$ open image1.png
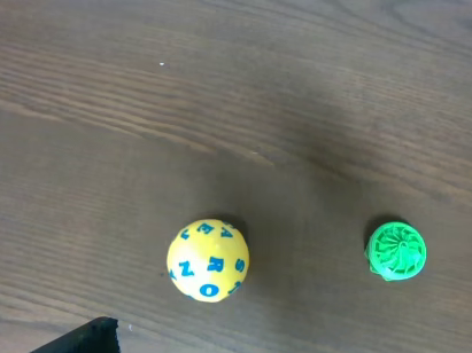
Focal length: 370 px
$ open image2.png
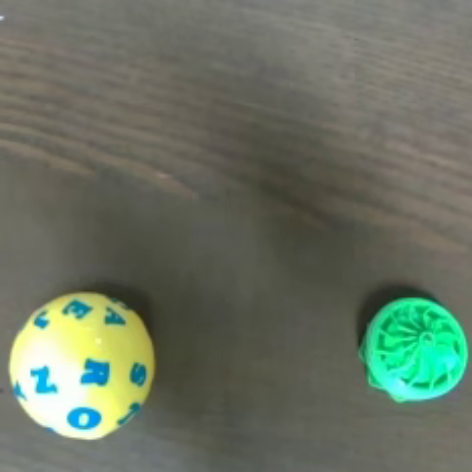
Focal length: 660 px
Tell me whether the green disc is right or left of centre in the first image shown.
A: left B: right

B

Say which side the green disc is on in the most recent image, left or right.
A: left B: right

B

